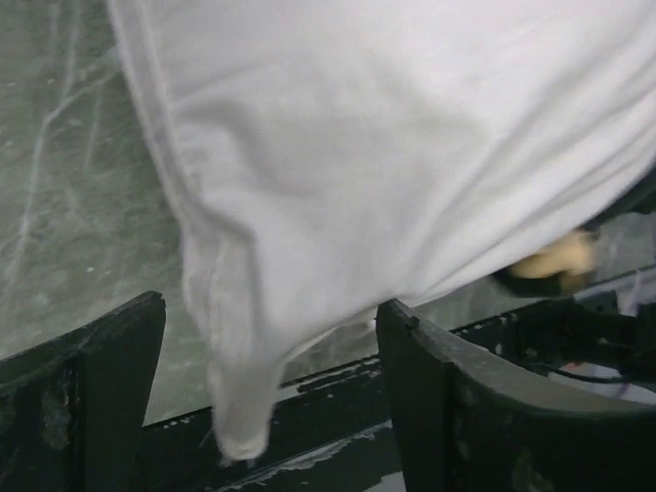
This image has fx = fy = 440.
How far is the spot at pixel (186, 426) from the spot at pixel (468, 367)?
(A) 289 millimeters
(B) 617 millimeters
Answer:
(A) 289 millimeters
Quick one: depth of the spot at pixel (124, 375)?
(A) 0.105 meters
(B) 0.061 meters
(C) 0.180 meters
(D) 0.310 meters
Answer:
(A) 0.105 meters
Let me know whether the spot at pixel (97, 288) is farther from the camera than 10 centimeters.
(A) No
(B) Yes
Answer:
(B) Yes
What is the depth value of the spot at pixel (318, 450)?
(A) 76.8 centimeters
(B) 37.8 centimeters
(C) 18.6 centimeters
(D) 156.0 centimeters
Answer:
(B) 37.8 centimeters
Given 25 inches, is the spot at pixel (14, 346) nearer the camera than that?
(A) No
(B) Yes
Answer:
(B) Yes
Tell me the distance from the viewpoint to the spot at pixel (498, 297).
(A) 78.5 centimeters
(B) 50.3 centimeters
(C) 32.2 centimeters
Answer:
(B) 50.3 centimeters
